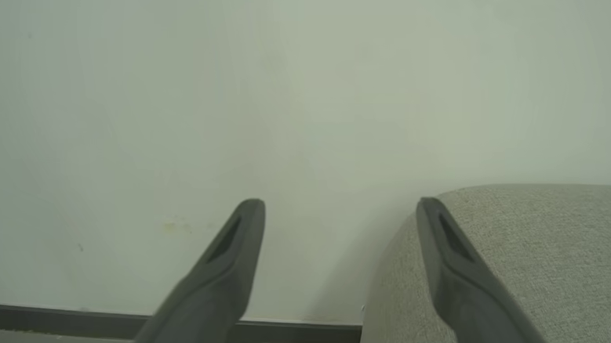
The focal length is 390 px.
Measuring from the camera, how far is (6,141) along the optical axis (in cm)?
43.6

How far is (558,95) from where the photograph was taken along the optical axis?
336 millimetres

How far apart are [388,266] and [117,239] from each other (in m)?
0.339

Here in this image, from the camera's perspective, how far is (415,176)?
0.398 metres

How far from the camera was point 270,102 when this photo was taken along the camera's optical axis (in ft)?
1.248

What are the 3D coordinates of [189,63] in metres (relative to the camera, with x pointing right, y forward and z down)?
(-0.105, 0.373, -0.099)

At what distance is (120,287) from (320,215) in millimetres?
299

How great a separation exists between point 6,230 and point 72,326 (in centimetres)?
17.3

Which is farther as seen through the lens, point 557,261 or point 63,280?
point 63,280

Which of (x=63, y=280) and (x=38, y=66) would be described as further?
(x=63, y=280)

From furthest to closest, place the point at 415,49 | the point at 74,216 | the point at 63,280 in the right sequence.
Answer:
the point at 63,280, the point at 74,216, the point at 415,49

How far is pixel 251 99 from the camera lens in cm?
38.1

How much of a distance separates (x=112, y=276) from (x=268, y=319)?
0.697 ft

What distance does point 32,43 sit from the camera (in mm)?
382

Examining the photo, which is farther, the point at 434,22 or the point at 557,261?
the point at 434,22

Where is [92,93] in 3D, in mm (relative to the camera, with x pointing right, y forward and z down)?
(-205, 399, -75)

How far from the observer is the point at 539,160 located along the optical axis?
369 mm

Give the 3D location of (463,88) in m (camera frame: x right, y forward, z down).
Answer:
(0.147, 0.347, -0.079)

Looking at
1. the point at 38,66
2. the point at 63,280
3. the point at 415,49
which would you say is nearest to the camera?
the point at 415,49

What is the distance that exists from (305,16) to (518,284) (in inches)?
10.66

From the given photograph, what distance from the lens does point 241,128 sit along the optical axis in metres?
0.397

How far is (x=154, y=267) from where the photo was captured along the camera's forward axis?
1.657ft

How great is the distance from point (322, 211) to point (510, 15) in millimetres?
266
